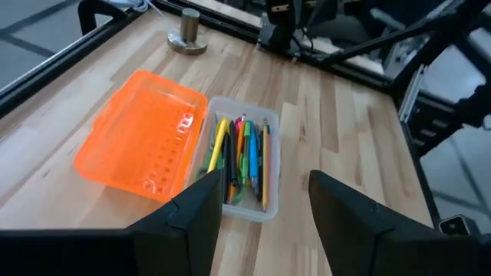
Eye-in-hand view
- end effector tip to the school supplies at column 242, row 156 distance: 0.30 meters.
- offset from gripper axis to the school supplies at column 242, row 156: Left by 0.02 meters / down by 0.11 meters.
